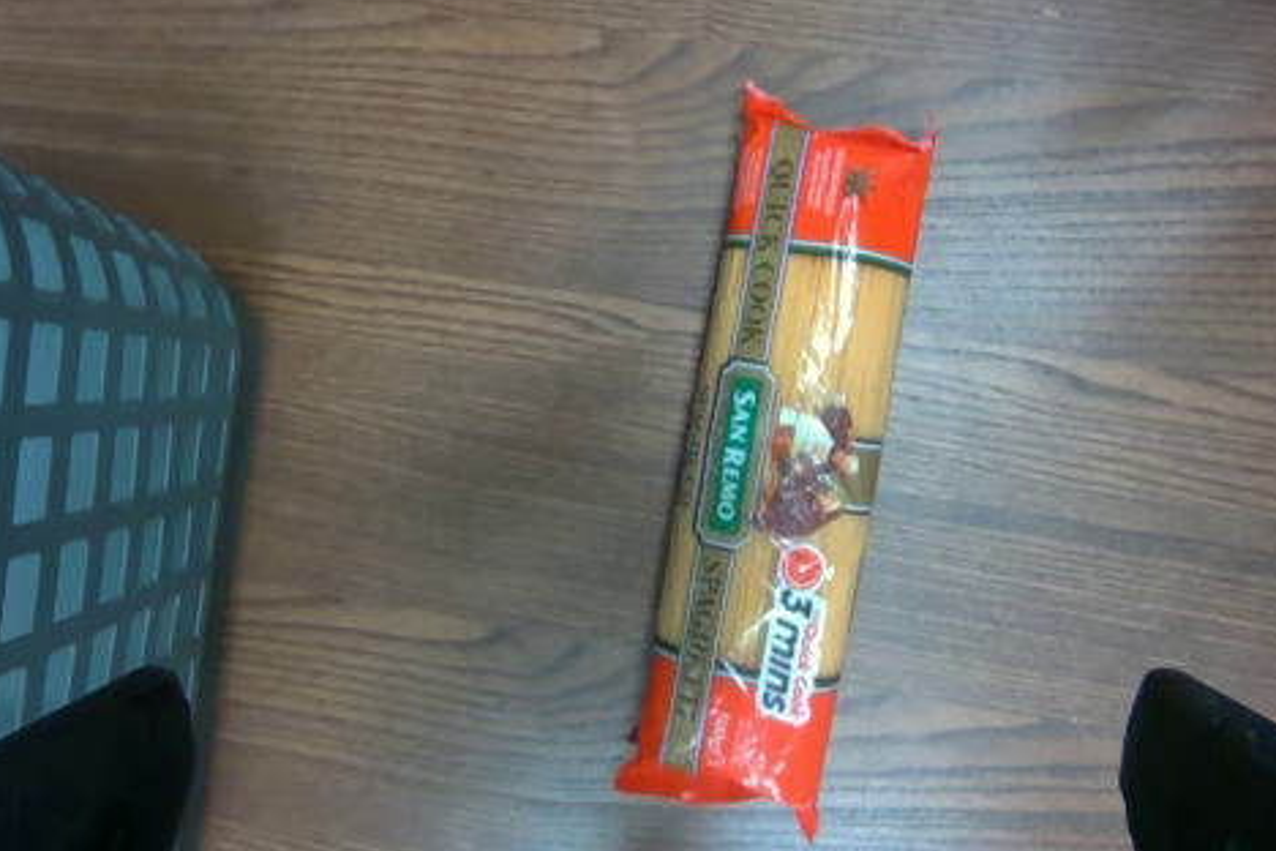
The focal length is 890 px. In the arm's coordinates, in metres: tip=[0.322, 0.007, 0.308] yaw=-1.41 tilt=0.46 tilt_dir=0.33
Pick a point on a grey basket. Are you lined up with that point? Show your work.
Grey basket: at (6, 336)
Where the gripper would land: (699, 486)
Error right in the picture ≈ -0.191 m
Error up in the picture ≈ 0.052 m
Picture right, in the arm's axes = (cos(yaw), sin(yaw)) = (cos(-1.41), sin(-1.41)) = (0.160, -0.987)
Picture up, in the arm's axes = (-sin(yaw), cos(yaw)) = (0.987, 0.160)
Move = error right × picture right + error up × picture up = -0.191 × (0.160, -0.987) + 0.052 × (0.987, 0.160) = (0.021, 0.197) m
Target = tip + move = (0.322, 0.007) + (0.021, 0.197) = (0.343, 0.204) m
Distance to move = √(0.021² + 0.197²) = 0.198 m
Lined up (within 0.02 m)? 0.198 ≥ 0.02, so no
